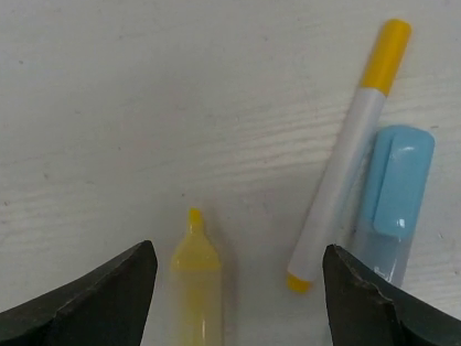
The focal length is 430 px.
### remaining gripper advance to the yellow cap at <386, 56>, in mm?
82 mm in the pointing direction.

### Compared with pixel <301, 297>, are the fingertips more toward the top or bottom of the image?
The fingertips are nearer the top of the image than pixel <301, 297>.

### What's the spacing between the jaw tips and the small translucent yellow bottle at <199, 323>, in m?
0.057 m away.

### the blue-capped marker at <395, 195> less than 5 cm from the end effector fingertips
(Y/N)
N

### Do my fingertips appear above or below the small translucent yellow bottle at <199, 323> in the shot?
In the shot, the fingertips are above the small translucent yellow bottle at <199, 323>.

